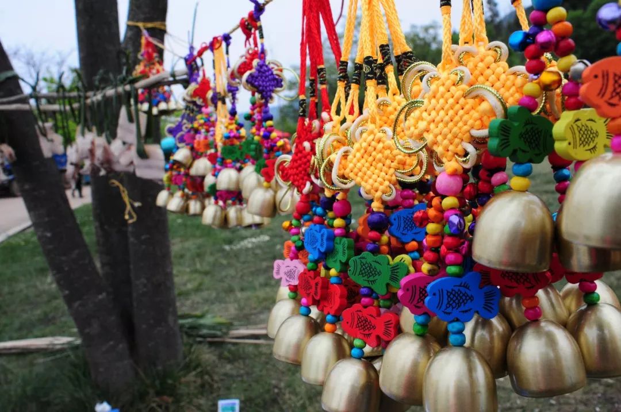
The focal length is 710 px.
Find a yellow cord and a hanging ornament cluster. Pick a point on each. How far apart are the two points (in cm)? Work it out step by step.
Yellow cord: at (127, 201), depth: about 206.0 cm
Hanging ornament cluster: at (150, 70), depth: about 246.9 cm
Difference in the image plane: about 46.0 cm
Depth difference = 246.9 - 206.0 = 40.9 cm
Straight-line distance = sqrt(difference in the image plane^2 + depth difference^2) = sqrt(46.0^2 + 40.9^2) = 61.6 cm
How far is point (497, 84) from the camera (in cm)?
117.9
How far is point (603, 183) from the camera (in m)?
1.05
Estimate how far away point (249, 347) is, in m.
3.04
